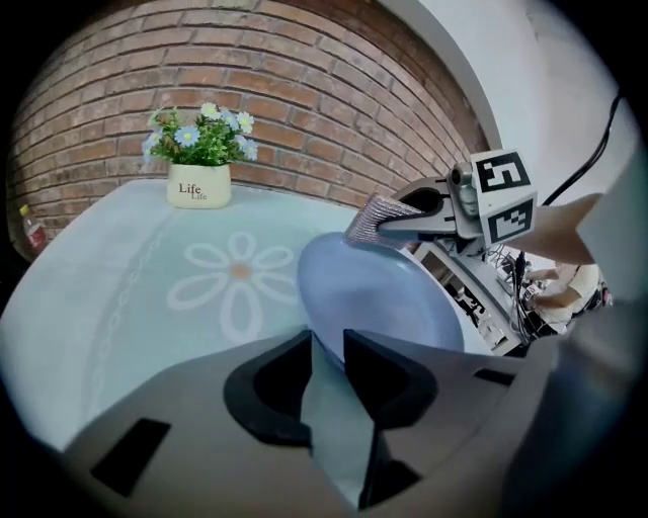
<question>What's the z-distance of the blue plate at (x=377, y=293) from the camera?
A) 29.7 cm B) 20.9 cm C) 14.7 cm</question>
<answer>B</answer>
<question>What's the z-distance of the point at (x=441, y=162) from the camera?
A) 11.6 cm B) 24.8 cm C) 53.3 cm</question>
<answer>C</answer>
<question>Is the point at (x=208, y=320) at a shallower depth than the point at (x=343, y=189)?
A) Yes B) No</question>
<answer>A</answer>
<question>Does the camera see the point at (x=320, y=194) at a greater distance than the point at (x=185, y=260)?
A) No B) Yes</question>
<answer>B</answer>
